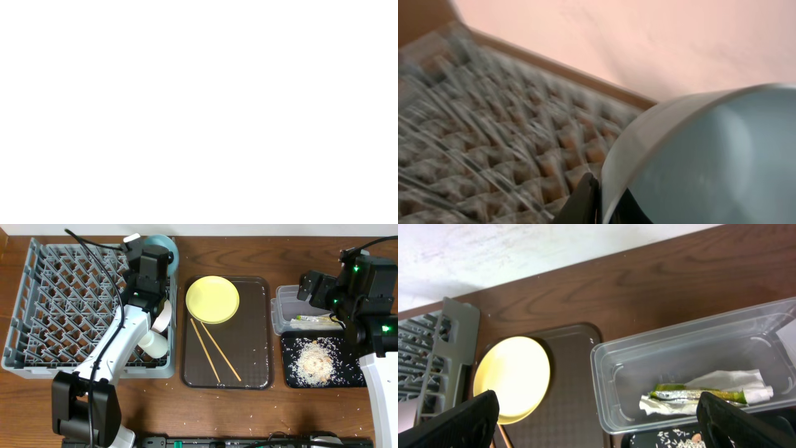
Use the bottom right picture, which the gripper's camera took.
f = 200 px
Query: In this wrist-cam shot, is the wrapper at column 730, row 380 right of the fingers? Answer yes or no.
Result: yes
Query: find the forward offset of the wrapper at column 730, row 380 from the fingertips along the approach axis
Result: 190 mm
